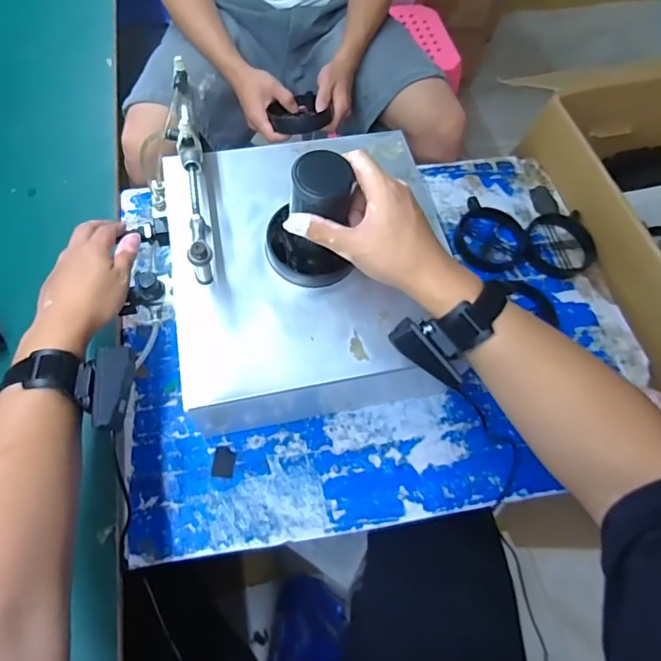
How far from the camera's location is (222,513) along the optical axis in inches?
22.30

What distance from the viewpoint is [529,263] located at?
0.732 metres

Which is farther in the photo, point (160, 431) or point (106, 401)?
point (160, 431)

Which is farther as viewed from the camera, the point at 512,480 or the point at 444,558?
the point at 444,558

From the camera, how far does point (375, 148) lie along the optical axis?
1.907 ft

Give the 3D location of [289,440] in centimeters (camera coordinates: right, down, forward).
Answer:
(-5.3, 12.7, 60.4)

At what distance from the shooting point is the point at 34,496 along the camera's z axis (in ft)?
1.100

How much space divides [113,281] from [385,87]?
556mm

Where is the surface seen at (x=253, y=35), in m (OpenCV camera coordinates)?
(-0.137, -0.524, 0.787)

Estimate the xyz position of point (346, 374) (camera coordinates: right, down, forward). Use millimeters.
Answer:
(13, 38, 480)

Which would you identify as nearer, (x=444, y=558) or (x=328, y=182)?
(x=328, y=182)

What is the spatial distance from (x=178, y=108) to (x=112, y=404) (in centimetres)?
32.4

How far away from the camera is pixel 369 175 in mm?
411

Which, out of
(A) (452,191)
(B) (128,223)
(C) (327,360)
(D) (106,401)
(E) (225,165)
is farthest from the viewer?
(A) (452,191)

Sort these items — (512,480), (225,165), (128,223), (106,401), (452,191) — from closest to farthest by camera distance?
(106,401) < (225,165) < (512,480) < (128,223) < (452,191)

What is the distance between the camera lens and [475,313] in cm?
40.8

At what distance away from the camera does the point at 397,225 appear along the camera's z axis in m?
0.409

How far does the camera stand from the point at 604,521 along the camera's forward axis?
0.410 meters

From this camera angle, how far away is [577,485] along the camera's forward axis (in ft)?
1.364

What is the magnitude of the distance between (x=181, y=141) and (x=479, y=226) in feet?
1.560

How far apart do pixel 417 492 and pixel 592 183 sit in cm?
51.3

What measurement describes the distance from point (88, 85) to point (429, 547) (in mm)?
916

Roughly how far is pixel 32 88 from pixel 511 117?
1589 mm
